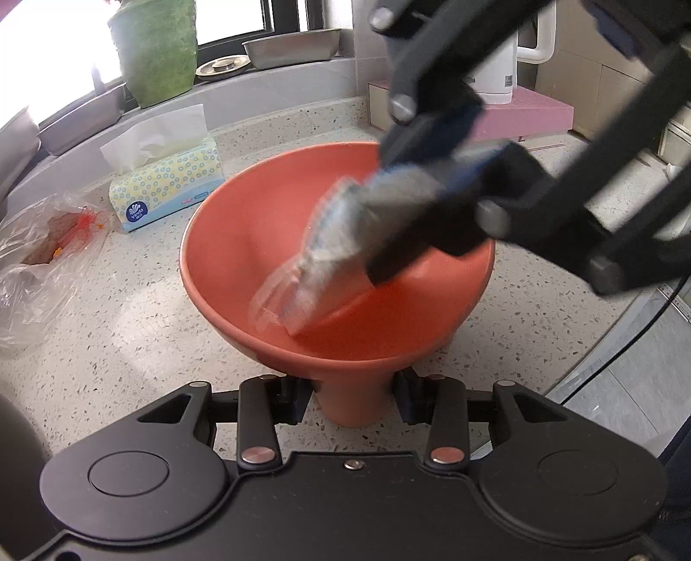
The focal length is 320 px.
nearer the camera? point x=394, y=156 or point x=125, y=307
=> Point x=394, y=156 is the nearer one.
Estimate the distance between the camera and point x=124, y=423.
=> The camera is 6.0 cm from point x=124, y=423.
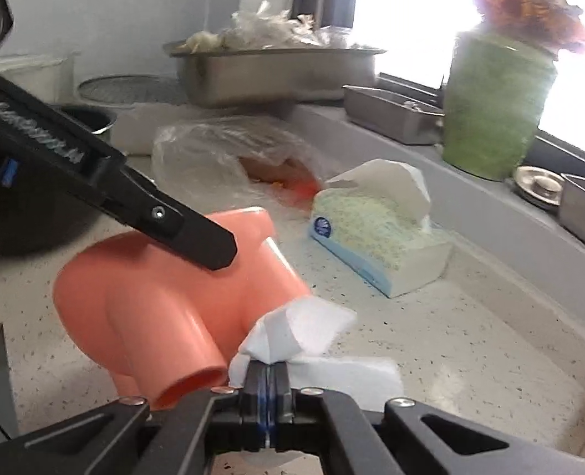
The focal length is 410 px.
nearer the camera? point x=110, y=468 or point x=532, y=344
=> Point x=110, y=468 is the nearer one.
Estimate the distance between the camera and point x=178, y=150.
=> The camera is 48.6 cm from point x=178, y=150.
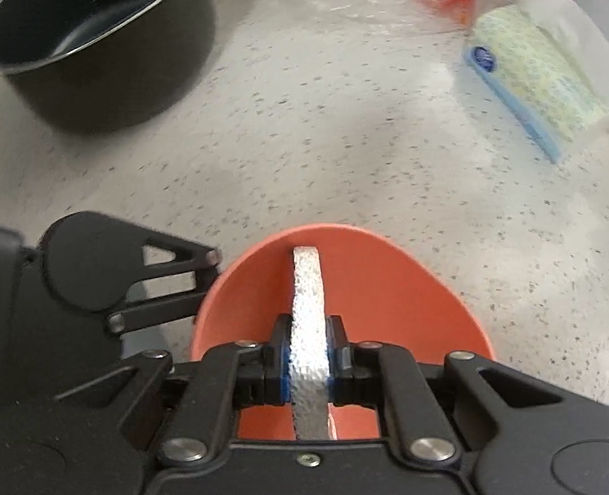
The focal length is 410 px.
nearer the camera? point x=95, y=260 or point x=467, y=9
=> Point x=95, y=260 is the nearer one.
Estimate the distance between the camera and point x=141, y=44.
=> The camera is 24.6 cm from point x=141, y=44.
